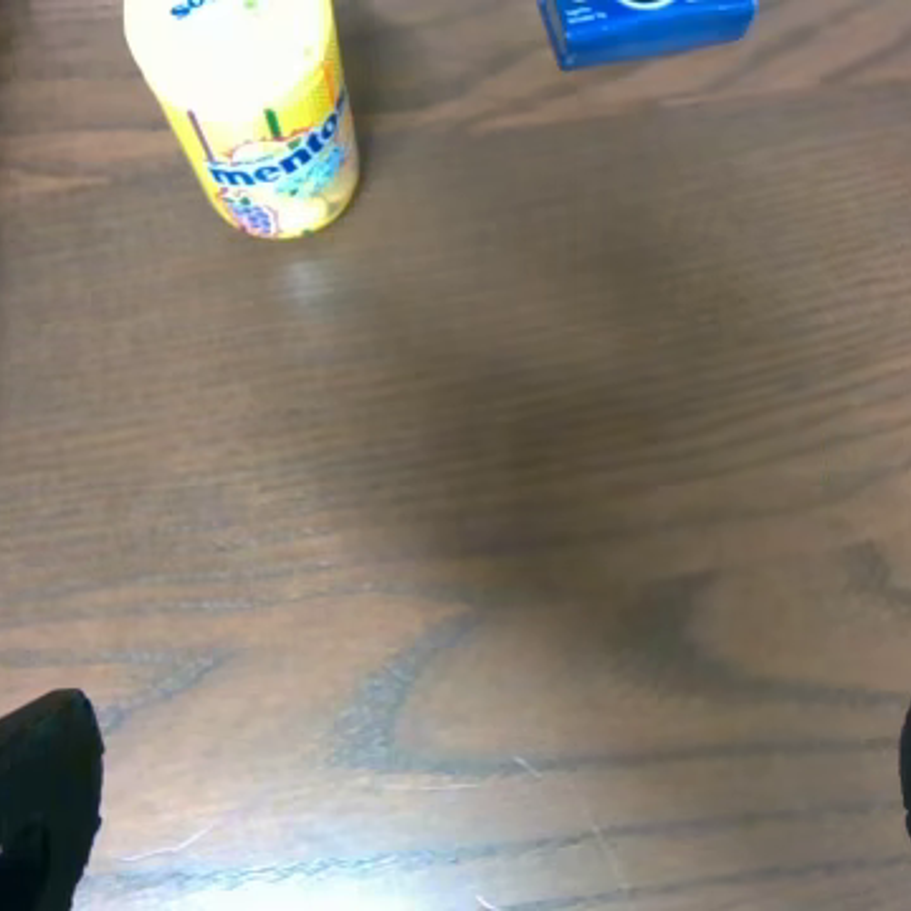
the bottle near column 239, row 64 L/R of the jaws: Left.
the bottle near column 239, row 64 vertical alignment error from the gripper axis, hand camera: 3 inches up.
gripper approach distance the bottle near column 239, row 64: 7 inches.
